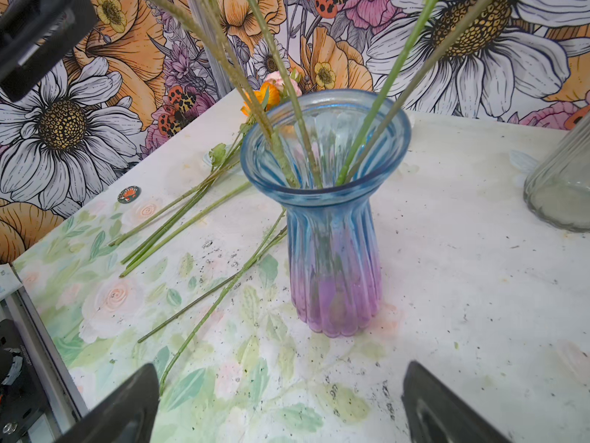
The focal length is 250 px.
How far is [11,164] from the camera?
47.5cm

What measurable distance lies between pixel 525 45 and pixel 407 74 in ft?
0.562

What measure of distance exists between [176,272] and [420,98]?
1.895 ft

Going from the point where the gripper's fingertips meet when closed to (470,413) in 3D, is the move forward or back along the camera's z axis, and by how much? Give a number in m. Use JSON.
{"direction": "back", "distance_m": 0.023}

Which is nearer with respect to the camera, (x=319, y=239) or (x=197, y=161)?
(x=319, y=239)

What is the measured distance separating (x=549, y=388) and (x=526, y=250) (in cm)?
14.9

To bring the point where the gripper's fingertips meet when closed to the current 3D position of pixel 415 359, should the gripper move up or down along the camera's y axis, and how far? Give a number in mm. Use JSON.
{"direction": "down", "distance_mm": 82}

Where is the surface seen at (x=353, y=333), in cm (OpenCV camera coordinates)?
(6.3, 11.6, 27.1)

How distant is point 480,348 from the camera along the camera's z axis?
0.860ft

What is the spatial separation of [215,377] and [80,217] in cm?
48.8

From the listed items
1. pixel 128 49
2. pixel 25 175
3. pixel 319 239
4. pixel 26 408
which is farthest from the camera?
pixel 128 49

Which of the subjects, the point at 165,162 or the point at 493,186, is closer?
the point at 493,186

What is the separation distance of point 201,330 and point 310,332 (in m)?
0.146

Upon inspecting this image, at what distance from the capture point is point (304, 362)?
0.278m

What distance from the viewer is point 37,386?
0.974 ft

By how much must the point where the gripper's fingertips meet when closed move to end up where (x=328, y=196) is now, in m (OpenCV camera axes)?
(0.024, -0.067, 0.039)

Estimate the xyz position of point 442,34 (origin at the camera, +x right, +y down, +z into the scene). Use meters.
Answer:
(0.255, -0.303, 0.466)

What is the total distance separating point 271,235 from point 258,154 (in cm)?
24.3

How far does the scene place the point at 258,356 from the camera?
28.8 centimetres

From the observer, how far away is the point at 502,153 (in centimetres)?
42.9

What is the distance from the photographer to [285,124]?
0.181m

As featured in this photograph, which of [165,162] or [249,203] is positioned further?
[165,162]

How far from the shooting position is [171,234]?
1.446ft

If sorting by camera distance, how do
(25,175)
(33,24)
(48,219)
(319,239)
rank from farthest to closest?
(48,219) → (25,175) → (319,239) → (33,24)

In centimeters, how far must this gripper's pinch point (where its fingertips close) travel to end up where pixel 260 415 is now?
21.4

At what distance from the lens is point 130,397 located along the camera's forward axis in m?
0.070

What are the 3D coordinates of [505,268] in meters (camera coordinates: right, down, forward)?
(0.252, 0.053, 0.311)
